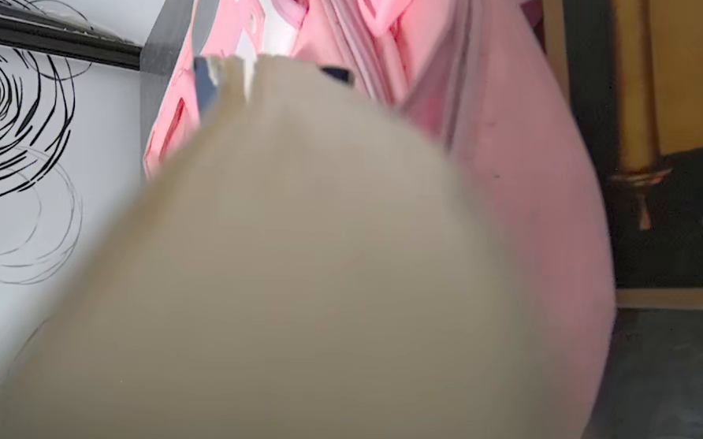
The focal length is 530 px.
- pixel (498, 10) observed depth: 8in
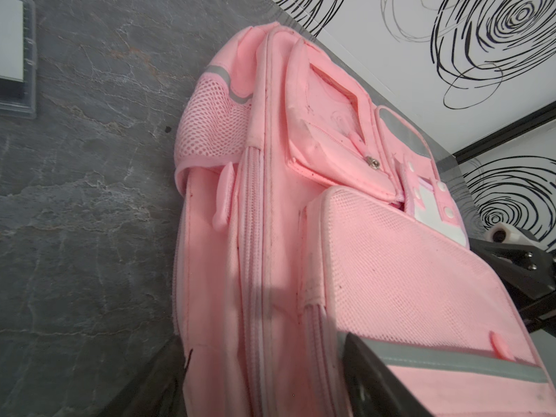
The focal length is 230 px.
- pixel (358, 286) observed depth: 5in
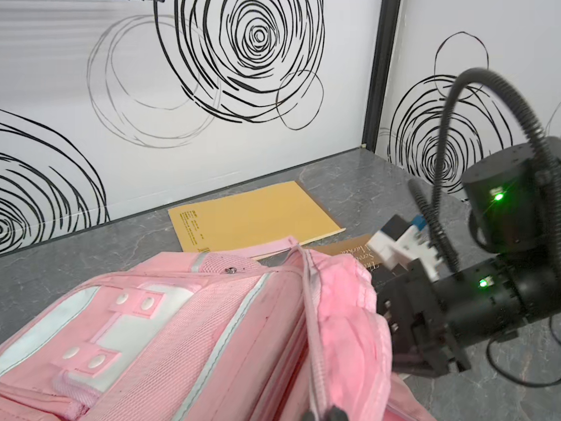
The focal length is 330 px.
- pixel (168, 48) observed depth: 23in
